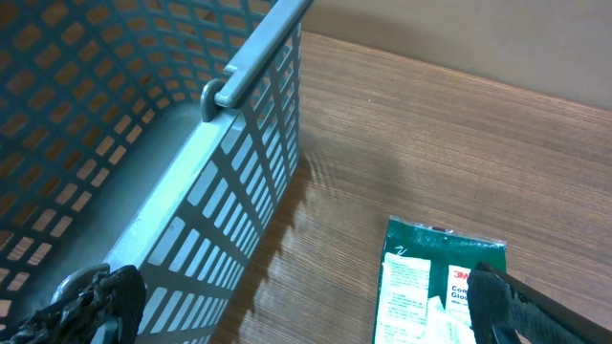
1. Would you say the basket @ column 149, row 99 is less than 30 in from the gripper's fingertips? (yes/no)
Yes.
